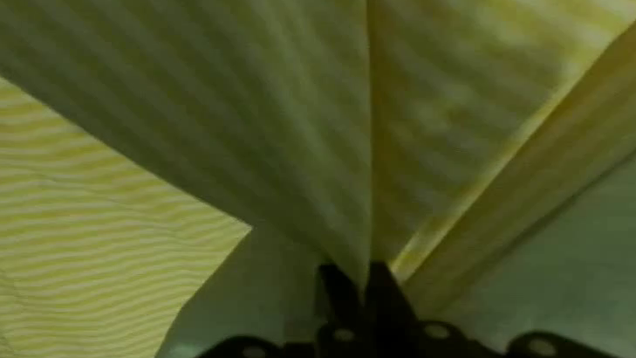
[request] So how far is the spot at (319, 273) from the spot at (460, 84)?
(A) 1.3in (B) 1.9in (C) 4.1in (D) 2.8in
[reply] C
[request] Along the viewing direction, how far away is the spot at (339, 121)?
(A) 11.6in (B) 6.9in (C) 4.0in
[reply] B
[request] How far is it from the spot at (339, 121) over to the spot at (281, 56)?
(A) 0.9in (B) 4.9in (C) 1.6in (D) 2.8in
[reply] A
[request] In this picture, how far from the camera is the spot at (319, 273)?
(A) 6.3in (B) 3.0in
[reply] A
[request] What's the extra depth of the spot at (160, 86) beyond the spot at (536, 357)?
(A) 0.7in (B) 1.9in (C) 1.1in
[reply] B
